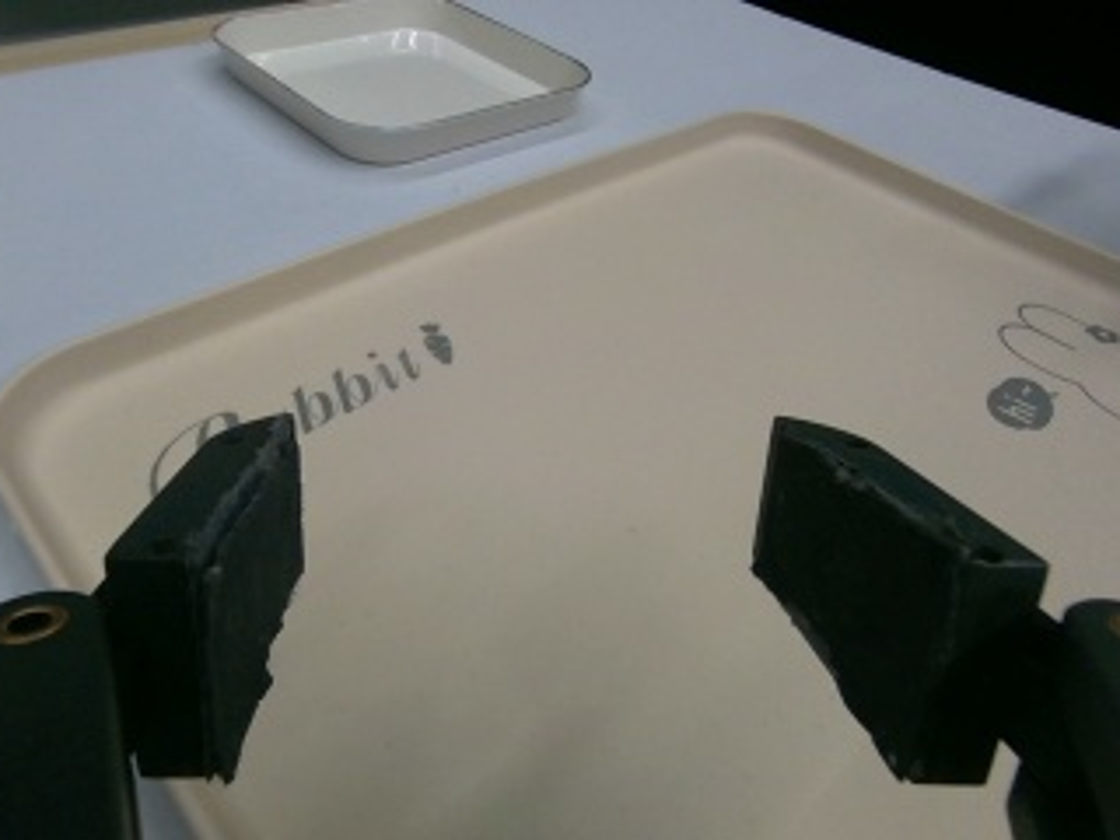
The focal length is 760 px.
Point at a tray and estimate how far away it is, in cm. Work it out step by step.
Location: (407, 78)
Endpoints: (243, 82), (586, 82)
Span in pixels = 586 - 243 = 343 px
Physical span: about 17.6 cm
Distance from the camera = focal length * physical span / span in pixels = 760 * 17.6 / 343 = 39.0 cm
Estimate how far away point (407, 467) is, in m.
0.213
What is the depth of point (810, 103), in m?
0.447
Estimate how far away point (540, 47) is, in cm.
41.3
